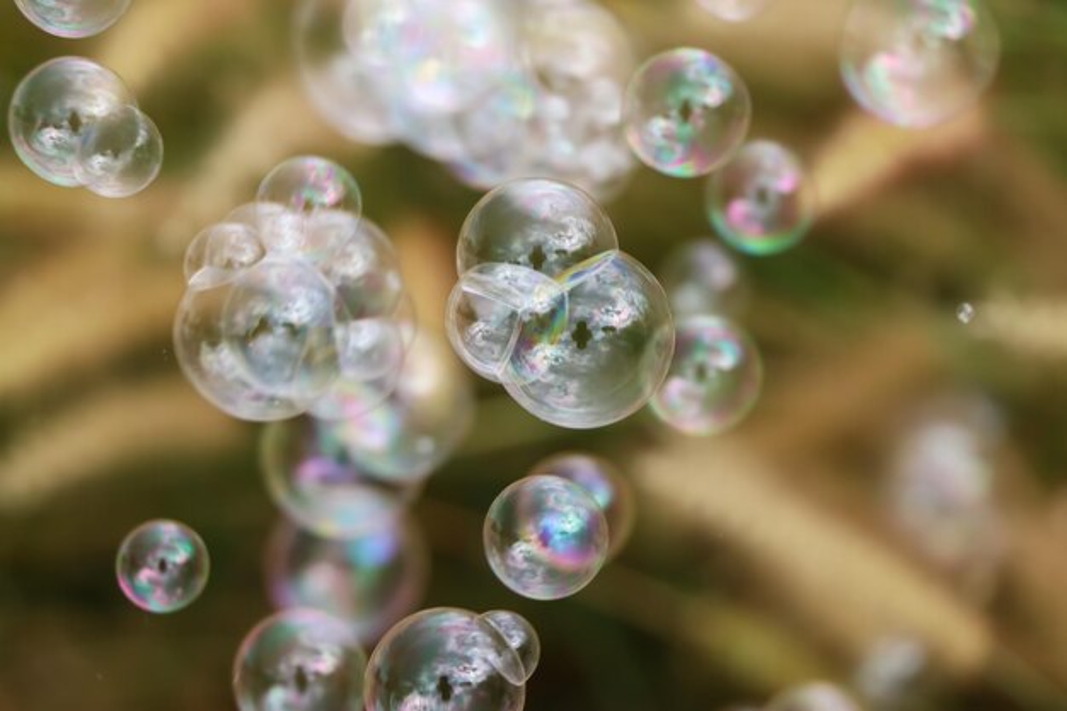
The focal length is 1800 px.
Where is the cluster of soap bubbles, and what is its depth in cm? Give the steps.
Location: (294, 300)
Edges: (270, 420), (317, 157)
Size in pixels = √((317 - 270)² + (420 - 157)²) = 267 px
Real size ≈ 5.2 cm
Distance = focal length × real size / size in pixels = 1800 × 5.2 / 267 = 35.1 cm
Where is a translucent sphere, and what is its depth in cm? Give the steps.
Location: (597, 346)
Edges: (541, 418), (651, 275)
Size in pixels = √((651 - 541)² + (418 - 275)²) = 180 px
Real size ≈ 3.0 cm
Distance = focal length × real size / size in pixels = 1800 × 3.0 / 180 = 30.0 cm
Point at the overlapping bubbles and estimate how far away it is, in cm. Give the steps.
Location: (558, 306)
Edges: (484, 196), (628, 415)
Size in pixels = √((628 - 484)² + (415 - 196)²) = 262 px
Real size ≈ 4.4 cm
Distance = focal length × real size / size in pixels = 1800 × 4.4 / 262 = 30.2 cm
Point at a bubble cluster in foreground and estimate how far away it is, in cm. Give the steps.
Location: (84, 128)
Edges: (19, 84), (154, 178)
Size in pixels = √((154 - 19)² + (178 - 84)²) = 165 px
Real size ≈ 3.1 cm
Distance = focal length × real size / size in pixels = 1800 × 3.1 / 165 = 33.8 cm
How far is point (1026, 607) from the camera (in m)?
0.423
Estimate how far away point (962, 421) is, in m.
0.430
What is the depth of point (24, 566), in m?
0.415
